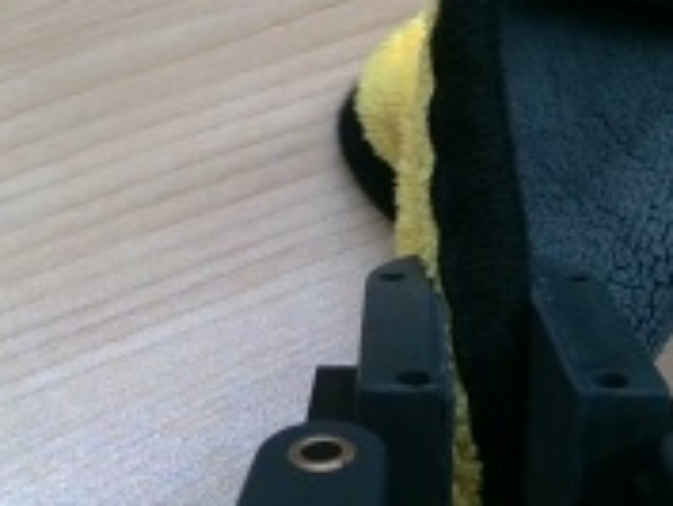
The spot at column 564, row 485 appears at a camera distance of 76 millimetres.
The estimated depth of the spot at column 5, row 211 from the camera is 159 millimetres.
Between the spot at column 17, row 9 and the spot at column 161, row 222, the nearer to the camera turns out to be the spot at column 161, row 222.
Weighing the spot at column 230, row 450 against the spot at column 389, row 165 for camera distance, the nearer is the spot at column 230, row 450.
By my estimate, the spot at column 321, row 287 is 152 millimetres from the camera.
The distance separating the spot at column 564, row 485 and the spot at column 17, row 9 is roughly 170 millimetres.
Measured in 3D, the distance from the spot at column 230, row 450 to the spot at column 161, row 222 is 49 millimetres.
